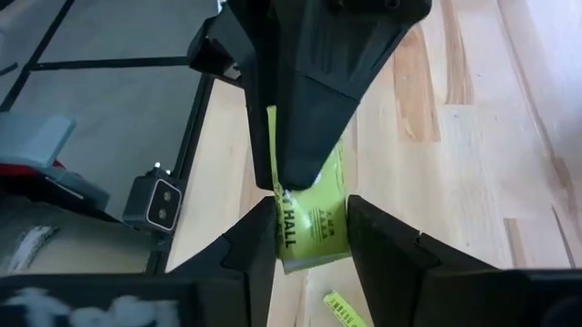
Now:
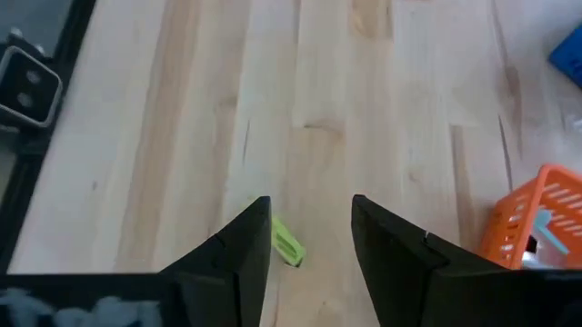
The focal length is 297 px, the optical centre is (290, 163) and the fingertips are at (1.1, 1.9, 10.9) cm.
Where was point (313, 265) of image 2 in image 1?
out of view
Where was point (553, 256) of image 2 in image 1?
out of view
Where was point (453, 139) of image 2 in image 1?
[508, 232]
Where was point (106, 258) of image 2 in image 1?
out of view
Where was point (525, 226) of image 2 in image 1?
out of view
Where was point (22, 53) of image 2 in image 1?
[162, 181]
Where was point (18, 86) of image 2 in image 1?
[159, 205]
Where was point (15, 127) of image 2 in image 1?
[150, 231]
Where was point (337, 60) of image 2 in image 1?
[392, 163]
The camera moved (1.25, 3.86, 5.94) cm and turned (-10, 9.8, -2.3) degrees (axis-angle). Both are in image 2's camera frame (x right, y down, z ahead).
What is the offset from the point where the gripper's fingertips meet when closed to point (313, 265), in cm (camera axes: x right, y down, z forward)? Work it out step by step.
Match in image 1: out of view, so can't triangulate
Depth by eye ~ 21.1 cm
Right of the camera = (x - centre x) * depth / focal length = (313 - 290) * 21.1 / 297 = 1.6 cm
Down from the camera = (y - centre y) * depth / focal length = (265 - 163) * 21.1 / 297 = 7.2 cm
Offset = (right, down, depth) - fingertips = (1.6, 7.2, 21.1) - (1.1, 1.9, 10.9) = (0.5, 5.3, 10.2) cm
If I closed now, would that point be between the fingertips? no
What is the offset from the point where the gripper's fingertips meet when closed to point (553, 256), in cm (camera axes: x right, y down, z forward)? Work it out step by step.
Match in image 1: out of view, so can't triangulate
Depth by eye ~ 20.1 cm
Right of the camera ~ 18.0 cm
Down from the camera ~ 6.4 cm
Offset = (right, down, depth) - fingertips = (18.0, 6.4, 20.1) - (1.1, 1.9, 10.9) = (16.9, 4.5, 9.2) cm
If I closed now, would that point be between the fingertips? no
